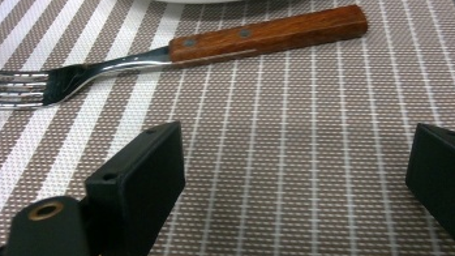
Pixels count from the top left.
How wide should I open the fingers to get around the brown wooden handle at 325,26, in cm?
1.4 centimetres
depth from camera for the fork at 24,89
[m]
0.143 metres
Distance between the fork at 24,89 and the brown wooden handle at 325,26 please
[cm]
15.5 centimetres
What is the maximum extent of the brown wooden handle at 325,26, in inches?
3.9 inches
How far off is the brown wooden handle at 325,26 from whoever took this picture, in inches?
5.4 inches
